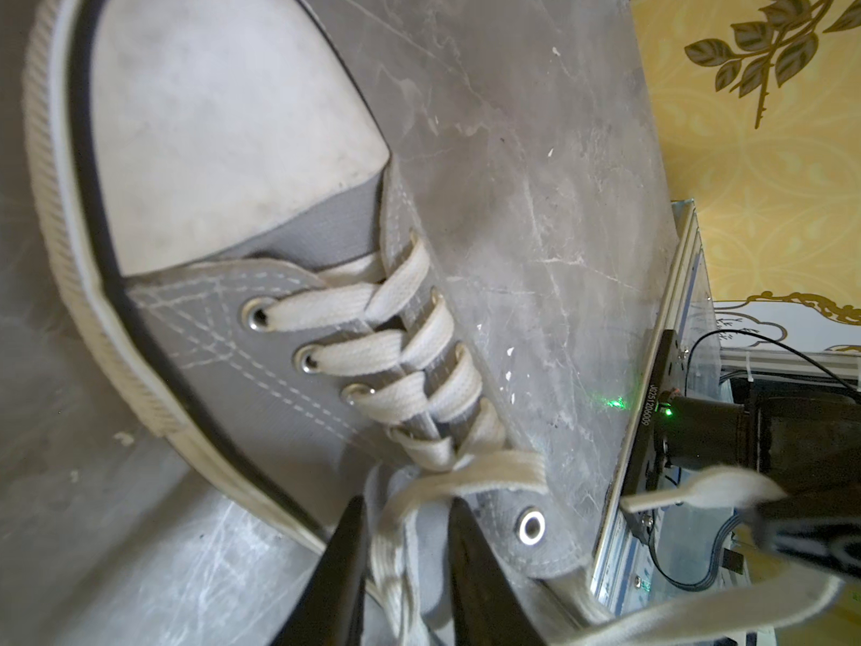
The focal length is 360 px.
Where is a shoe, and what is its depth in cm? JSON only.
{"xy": [247, 272], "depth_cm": 7.3}
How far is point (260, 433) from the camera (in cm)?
8.7
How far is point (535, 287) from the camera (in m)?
0.225
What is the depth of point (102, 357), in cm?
7.5
